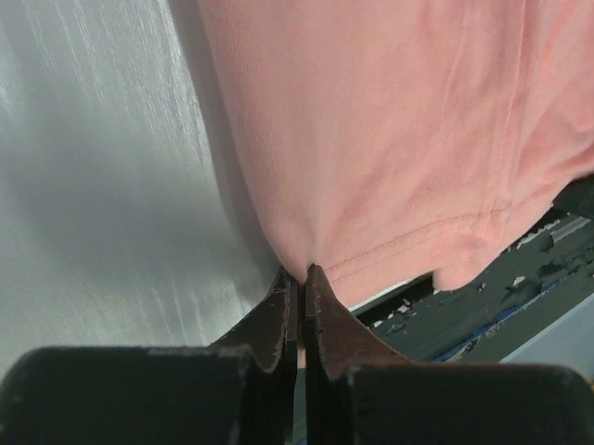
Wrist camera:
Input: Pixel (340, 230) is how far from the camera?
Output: 14.8 centimeters
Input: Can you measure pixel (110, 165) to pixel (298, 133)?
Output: 5.3 centimeters
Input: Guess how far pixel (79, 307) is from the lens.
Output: 11.5 centimeters
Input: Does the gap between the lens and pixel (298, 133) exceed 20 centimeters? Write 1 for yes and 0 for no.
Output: 0
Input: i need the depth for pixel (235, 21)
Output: 10.0 centimeters
